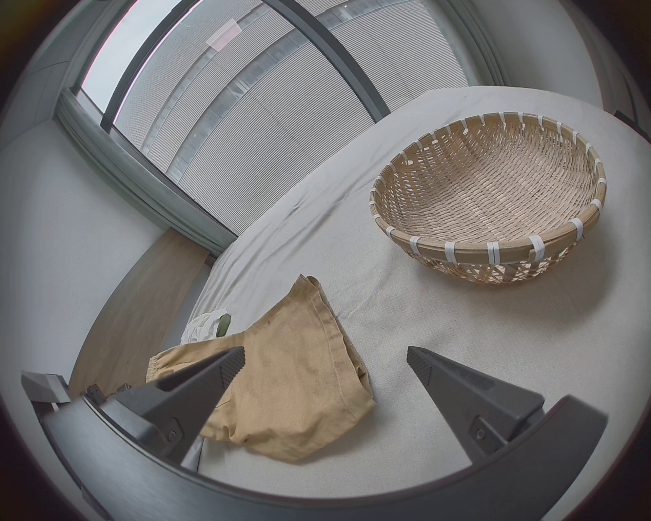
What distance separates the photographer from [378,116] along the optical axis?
0.87 meters

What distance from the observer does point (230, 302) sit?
556 millimetres

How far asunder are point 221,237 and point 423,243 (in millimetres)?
1427

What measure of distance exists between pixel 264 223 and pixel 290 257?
53.8 cm

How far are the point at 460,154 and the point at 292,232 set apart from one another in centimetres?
45.6

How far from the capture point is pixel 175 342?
0.77 metres

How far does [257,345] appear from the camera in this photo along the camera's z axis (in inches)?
11.74

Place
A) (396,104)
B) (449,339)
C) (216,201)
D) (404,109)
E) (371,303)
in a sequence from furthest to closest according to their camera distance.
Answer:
1. (216,201)
2. (396,104)
3. (404,109)
4. (371,303)
5. (449,339)

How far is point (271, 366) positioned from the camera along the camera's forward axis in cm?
24.0

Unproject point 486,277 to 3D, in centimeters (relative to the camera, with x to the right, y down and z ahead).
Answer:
(13.5, 1.3, 11.4)

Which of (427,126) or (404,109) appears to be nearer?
(427,126)

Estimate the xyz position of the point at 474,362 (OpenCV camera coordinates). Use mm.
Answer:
(125, 84, 105)

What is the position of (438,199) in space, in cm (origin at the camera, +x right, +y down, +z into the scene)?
(17.6, -9.6, 23.5)

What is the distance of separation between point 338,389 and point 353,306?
110 mm

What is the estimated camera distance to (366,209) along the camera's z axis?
0.35m

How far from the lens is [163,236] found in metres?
1.01

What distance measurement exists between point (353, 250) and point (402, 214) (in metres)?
0.10

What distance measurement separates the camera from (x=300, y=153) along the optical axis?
1047 mm

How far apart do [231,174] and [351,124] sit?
0.88 m

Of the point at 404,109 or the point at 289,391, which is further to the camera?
the point at 404,109

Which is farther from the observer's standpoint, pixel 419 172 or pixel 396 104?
pixel 396 104

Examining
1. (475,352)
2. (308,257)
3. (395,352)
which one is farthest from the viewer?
(308,257)

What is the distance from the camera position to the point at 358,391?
0.14m
